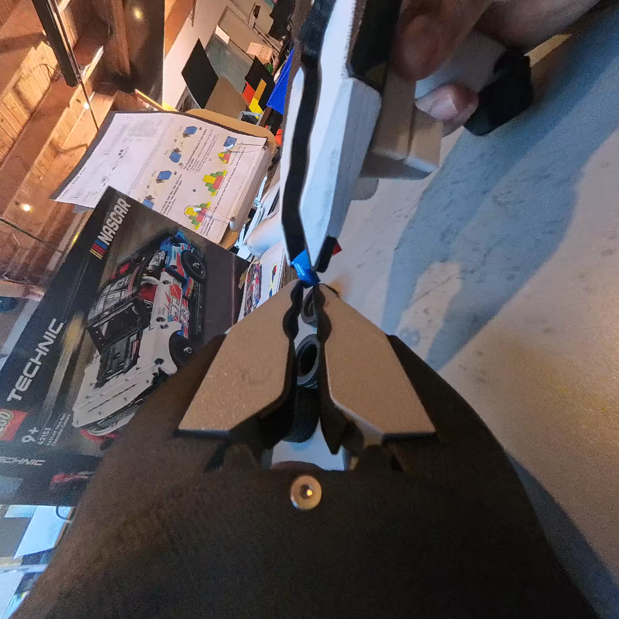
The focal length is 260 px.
the instruction sheet at pixel (173, 166) distance to camera (centimeters):
58.1
the surface at (112, 6) depth estimate (centimeters):
404.3
farther from camera (the surface at (244, 568) vs the surface at (202, 268)):
surface at (202, 268)
